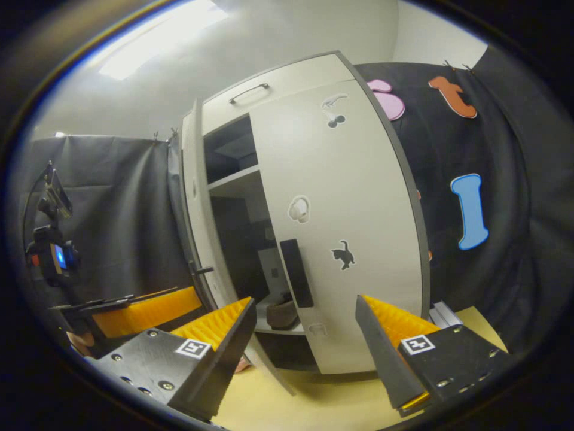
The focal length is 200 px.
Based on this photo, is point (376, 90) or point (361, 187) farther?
point (376, 90)

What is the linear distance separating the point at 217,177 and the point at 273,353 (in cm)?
65.1

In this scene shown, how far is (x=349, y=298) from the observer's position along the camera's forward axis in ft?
1.05

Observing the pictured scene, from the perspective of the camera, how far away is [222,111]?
1.499 ft

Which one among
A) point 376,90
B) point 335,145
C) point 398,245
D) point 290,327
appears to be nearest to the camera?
point 398,245

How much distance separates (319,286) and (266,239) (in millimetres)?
413

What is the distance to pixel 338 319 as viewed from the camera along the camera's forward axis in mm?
328

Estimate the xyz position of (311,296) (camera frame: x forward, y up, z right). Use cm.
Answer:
(34.7, -18.1, 4.5)

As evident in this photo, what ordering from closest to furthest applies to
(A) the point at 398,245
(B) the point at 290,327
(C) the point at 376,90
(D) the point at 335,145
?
1. (A) the point at 398,245
2. (D) the point at 335,145
3. (B) the point at 290,327
4. (C) the point at 376,90

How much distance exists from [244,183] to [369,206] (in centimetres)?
35.5

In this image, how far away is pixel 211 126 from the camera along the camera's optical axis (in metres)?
0.47

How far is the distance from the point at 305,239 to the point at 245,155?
1.691ft

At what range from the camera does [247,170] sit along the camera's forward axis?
0.45 m

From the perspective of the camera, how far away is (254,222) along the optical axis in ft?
2.44

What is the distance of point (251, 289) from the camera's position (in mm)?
623

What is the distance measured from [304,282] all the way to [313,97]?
436 millimetres

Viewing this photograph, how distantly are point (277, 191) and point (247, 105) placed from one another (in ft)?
0.96

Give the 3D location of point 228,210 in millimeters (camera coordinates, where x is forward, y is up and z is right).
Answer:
(632, 20, -198)

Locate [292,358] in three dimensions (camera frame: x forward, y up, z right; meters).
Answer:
(0.454, -0.513, 0.005)

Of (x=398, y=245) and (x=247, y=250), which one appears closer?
(x=398, y=245)

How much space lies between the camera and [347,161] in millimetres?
317

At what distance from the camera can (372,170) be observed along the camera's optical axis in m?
0.30

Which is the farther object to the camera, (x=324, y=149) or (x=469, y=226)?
(x=469, y=226)
